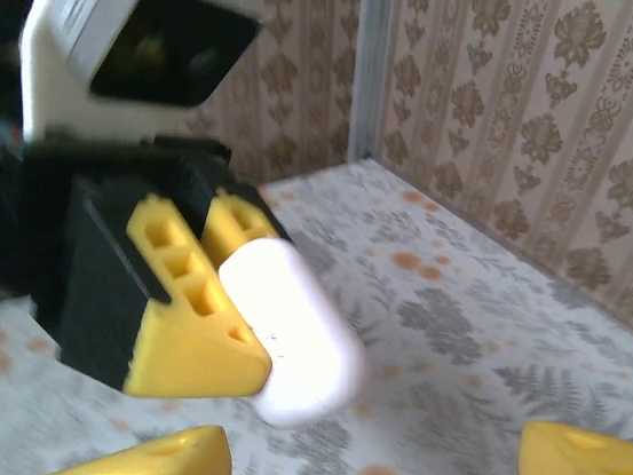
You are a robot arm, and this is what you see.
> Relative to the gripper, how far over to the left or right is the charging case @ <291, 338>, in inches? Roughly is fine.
It comes to 1 in to the left.
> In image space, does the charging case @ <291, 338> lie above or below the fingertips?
In the 2D image, the charging case @ <291, 338> is above the fingertips.
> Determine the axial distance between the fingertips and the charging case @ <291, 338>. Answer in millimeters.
The charging case @ <291, 338>: 42 mm.
